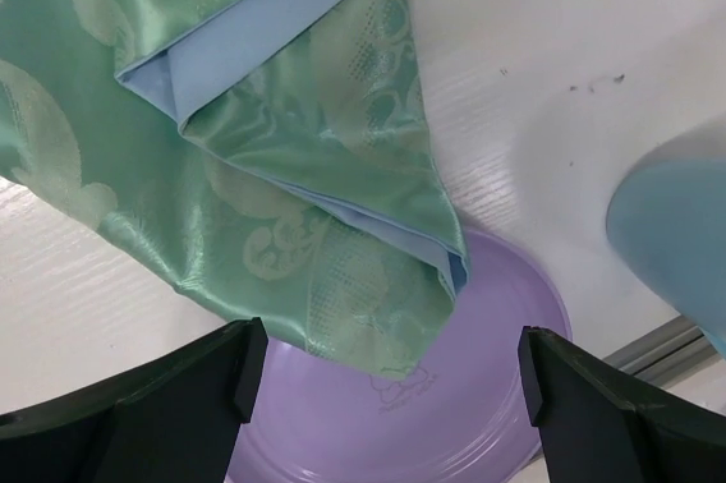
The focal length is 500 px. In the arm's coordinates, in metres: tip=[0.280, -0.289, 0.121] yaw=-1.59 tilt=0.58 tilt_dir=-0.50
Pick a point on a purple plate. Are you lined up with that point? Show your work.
Purple plate: pixel (348, 454)
Going straight down, the gripper lands at: (345, 255)
Gap right in the picture: about 0.002 m
Gap up in the picture: about -0.134 m
Picture right, in the arm's axes = (cos(yaw), sin(yaw)) = (cos(-1.59), sin(-1.59)) = (-0.019, -1.000)
Picture up, in the arm's axes = (-sin(yaw), cos(yaw)) = (1.000, -0.019)
Move = gap right * picture right + gap up * picture up = 0.002 * (-0.019, -1.000) + (-0.134) * (1.000, -0.019) = (-0.134, 0.001) m
Target = tip + move = (0.280, -0.289) + (-0.134, 0.001) = (0.146, -0.288) m
Distance to move = sqrt((-0.134)^2 + 0.001^2) = 0.134 m
Lined up (within 0.02 m)? 0.134 >= 0.02, so no
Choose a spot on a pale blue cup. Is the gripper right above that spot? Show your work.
Pale blue cup: pixel (717, 235)
Going straight down, the gripper lands at: (345, 255)
Gap right in the picture: about 0.147 m
Gap up in the picture: about 0.012 m
Picture right, in the arm's axes = (cos(yaw), sin(yaw)) = (cos(-1.59), sin(-1.59)) = (-0.019, -1.000)
Picture up, in the arm's axes = (-sin(yaw), cos(yaw)) = (1.000, -0.019)
Move = gap right * picture right + gap up * picture up = 0.147 * (-0.019, -1.000) + 0.012 * (1.000, -0.019) = (0.009, -0.147) m
Target = tip + move = (0.280, -0.289) + (0.009, -0.147) = (0.289, -0.436) m
Distance to move = sqrt(0.009^2 + (-0.147)^2) = 0.147 m
Lined up (within 0.02 m)? 0.147 >= 0.02, so no
